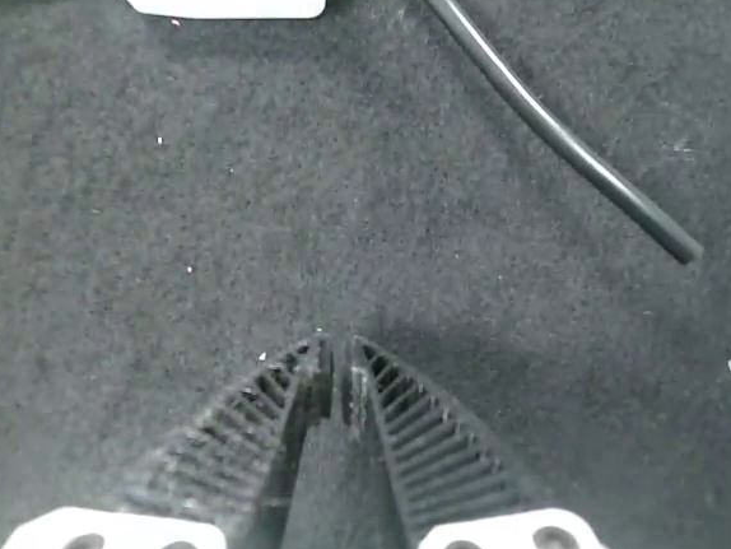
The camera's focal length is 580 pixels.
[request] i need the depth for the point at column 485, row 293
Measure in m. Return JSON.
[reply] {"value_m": 0.136}
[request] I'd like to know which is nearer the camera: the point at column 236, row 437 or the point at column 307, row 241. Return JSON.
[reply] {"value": "point at column 236, row 437"}
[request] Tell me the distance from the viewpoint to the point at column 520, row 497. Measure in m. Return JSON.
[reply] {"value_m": 0.084}
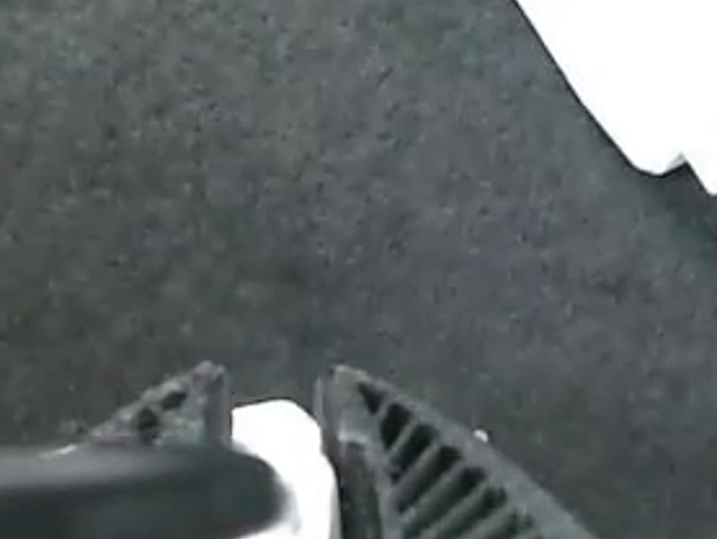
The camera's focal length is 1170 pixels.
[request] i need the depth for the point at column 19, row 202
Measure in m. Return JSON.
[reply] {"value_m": 0.176}
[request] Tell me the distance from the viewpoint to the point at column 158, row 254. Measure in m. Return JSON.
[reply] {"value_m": 0.170}
